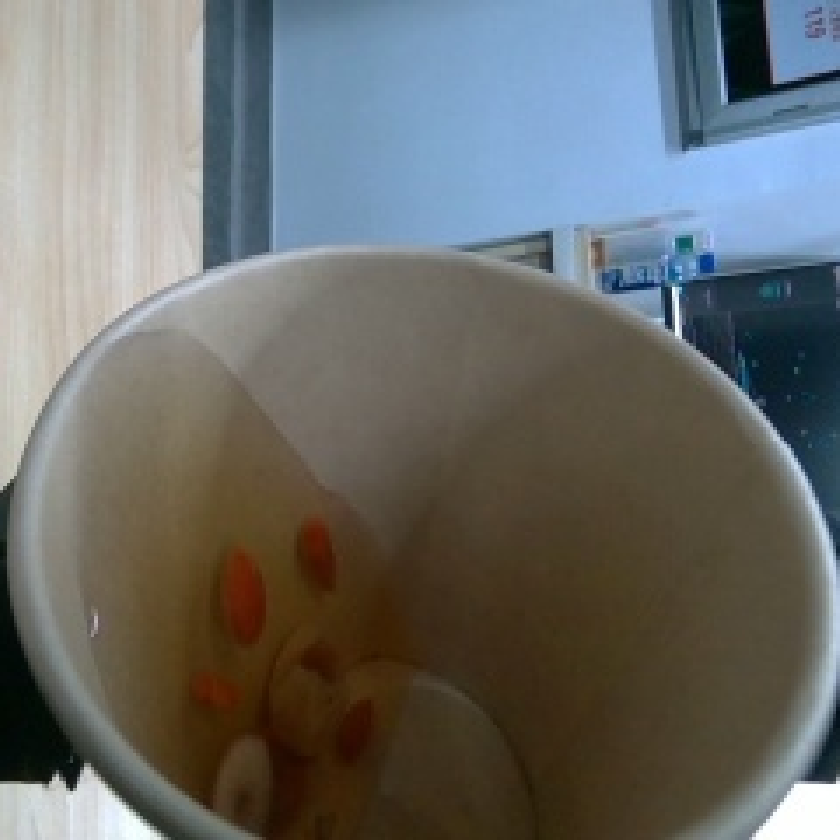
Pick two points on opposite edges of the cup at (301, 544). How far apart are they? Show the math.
Actual size ≈ 7.4 cm
Endpoints: (12, 544), (831, 544)
Apparent size = 831 - 12 = 819 px
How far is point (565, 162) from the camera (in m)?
1.408
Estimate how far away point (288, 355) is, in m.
0.100
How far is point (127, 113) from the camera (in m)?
0.438
